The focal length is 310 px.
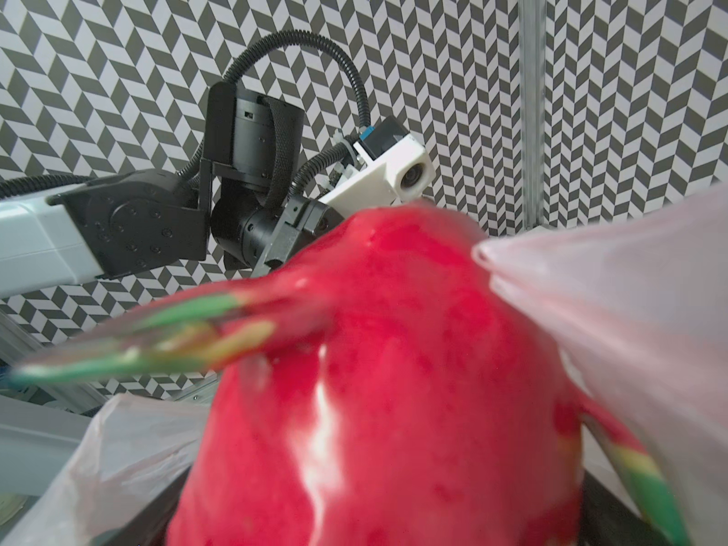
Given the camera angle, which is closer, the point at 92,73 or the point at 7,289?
the point at 7,289

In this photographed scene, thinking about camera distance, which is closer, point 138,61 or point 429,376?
point 429,376

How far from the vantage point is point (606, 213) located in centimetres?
57.1

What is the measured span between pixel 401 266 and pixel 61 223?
9.66 inches

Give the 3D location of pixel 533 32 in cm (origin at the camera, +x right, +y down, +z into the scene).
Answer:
(31.1, -41.3, 57.0)

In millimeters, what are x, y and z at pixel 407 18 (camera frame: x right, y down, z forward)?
(74, -392, 518)

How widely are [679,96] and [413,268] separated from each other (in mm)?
593

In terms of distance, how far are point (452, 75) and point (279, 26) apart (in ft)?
1.012

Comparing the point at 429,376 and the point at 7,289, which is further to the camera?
the point at 7,289

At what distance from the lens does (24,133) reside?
42.9 centimetres

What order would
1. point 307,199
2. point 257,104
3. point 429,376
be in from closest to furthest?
point 429,376 → point 307,199 → point 257,104

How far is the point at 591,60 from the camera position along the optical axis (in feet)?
1.668

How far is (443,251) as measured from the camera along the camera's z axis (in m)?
0.067

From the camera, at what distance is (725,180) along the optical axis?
0.398 meters

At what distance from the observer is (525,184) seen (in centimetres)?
71.2

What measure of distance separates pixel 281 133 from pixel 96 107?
406 mm

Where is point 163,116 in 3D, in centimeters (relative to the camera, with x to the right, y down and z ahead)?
(-29.6, -21.7, 46.7)

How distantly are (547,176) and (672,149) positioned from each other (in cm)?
23.8

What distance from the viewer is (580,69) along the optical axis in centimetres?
52.8

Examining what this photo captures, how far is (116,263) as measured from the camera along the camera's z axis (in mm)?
214

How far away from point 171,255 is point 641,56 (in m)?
0.645

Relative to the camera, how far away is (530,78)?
1.990 ft

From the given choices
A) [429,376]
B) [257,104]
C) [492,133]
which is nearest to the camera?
[429,376]
